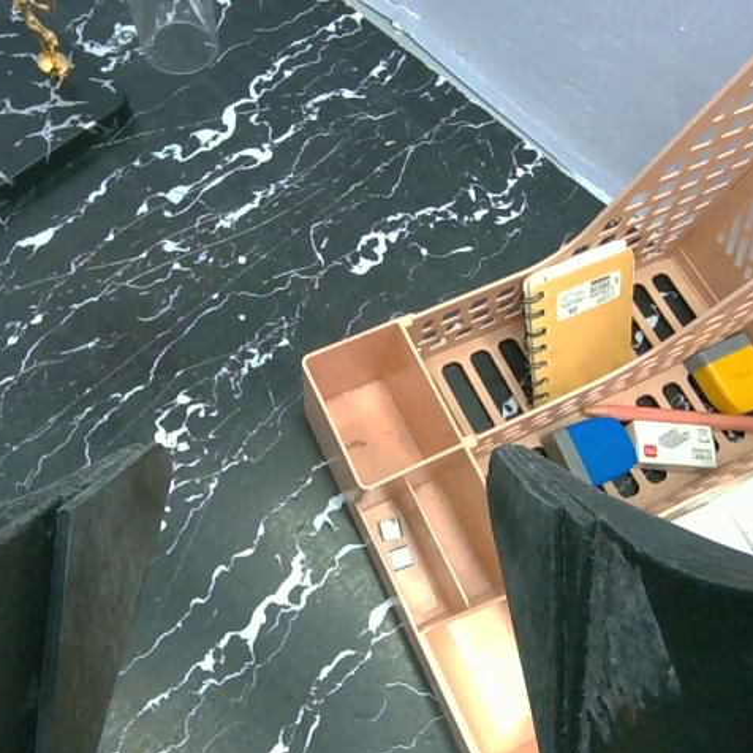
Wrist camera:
**Suppose the image is mirrored so that its left and right trade places. Is the notebook then on the left or right side? Format: JSON**
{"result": "left"}

**Before grasping, the arm should get the rack at (739, 222) into the image centre. Should the camera yaw left or right? Format: JSON**
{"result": "right"}

